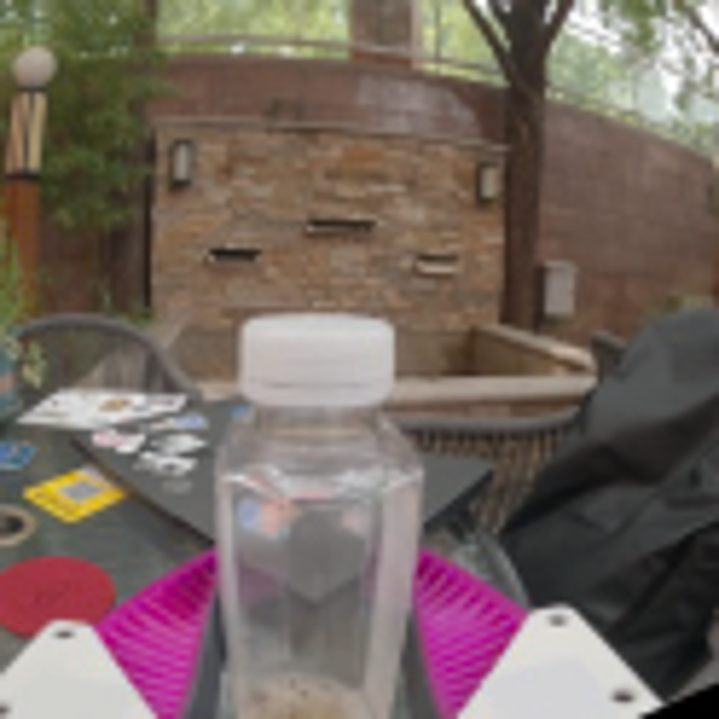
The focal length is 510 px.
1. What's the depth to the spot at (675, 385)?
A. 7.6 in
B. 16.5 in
B. 16.5 in
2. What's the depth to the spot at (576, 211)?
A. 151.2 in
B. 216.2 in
A. 151.2 in
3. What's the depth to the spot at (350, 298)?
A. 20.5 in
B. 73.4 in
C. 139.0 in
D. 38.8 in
C. 139.0 in
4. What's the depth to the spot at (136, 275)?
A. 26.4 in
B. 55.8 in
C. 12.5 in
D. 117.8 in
D. 117.8 in
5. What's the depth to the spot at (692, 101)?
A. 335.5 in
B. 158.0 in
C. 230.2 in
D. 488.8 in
B. 158.0 in
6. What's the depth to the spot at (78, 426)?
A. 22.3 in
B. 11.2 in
A. 22.3 in
